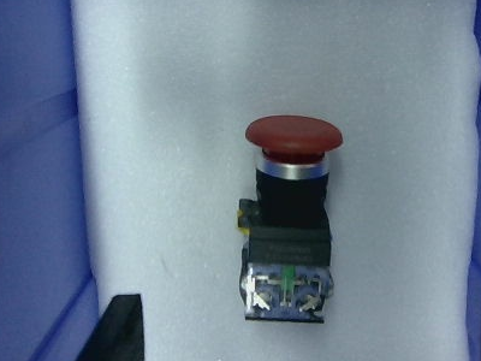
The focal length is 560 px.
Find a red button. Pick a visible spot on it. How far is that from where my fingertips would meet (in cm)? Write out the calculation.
Where the fingertips would meet: at (318, 304), depth ≈ 16.0 cm
Red button: at (289, 138), depth ≈ 20.6 cm
Forward = object depth − fingertip depth = 20.6 − 16.0 = 4.6 cm
Right of the fingertips ≈ -0.7 cm
Down from the fingertips ≈ -4.5 cm
Total distance = √(forward² + right² + down²) = √(4.6² + (-0.7)² + (-4.5)²) = 6.5 cm
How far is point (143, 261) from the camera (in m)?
0.239
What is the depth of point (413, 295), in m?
0.243
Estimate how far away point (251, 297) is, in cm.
21.5
